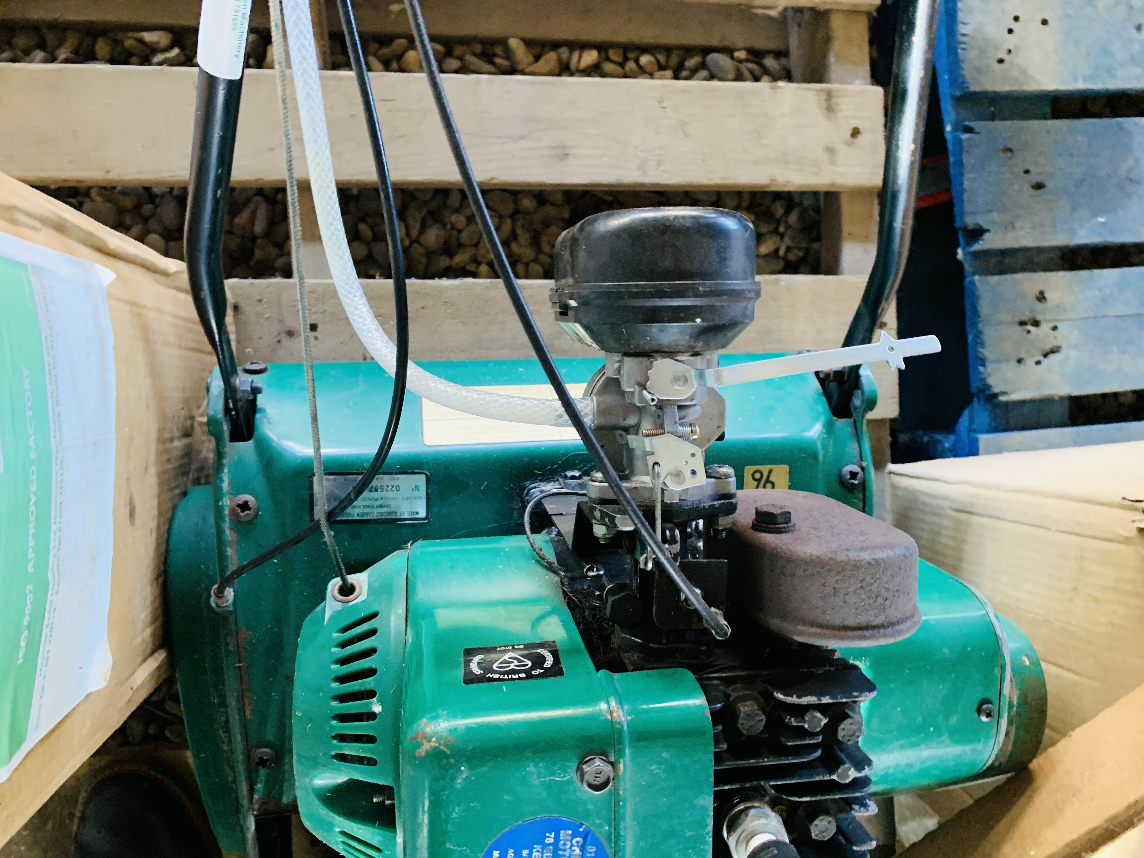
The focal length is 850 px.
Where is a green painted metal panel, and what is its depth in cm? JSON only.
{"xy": [452, 492], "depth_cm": 61.0}
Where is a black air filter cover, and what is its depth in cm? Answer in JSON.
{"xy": [656, 279], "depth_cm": 41.5}
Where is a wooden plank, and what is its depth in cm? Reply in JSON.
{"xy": [487, 299], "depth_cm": 81.5}
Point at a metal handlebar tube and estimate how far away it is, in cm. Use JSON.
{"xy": [210, 237], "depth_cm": 50.6}
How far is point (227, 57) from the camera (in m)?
0.45
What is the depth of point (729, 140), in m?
0.82
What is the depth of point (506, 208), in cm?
87.4
